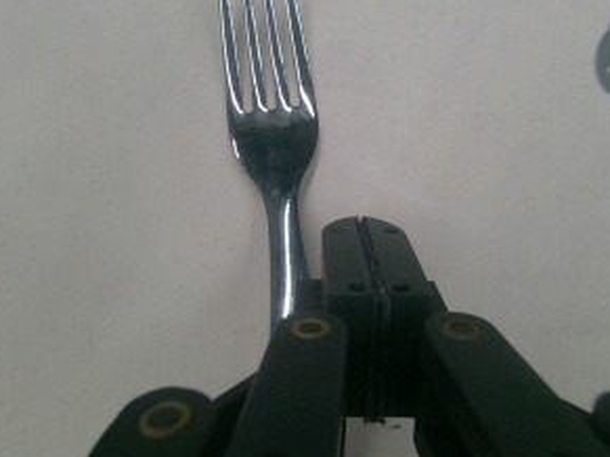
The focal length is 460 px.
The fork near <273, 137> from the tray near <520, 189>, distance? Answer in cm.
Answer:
6.8
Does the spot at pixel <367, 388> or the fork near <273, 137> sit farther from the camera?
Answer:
fork near <273, 137>
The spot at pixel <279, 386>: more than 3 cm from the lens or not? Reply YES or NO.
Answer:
YES
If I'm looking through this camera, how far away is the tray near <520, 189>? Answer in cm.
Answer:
12.1
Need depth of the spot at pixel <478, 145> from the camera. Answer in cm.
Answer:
12.4
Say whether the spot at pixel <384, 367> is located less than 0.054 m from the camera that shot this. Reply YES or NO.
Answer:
NO
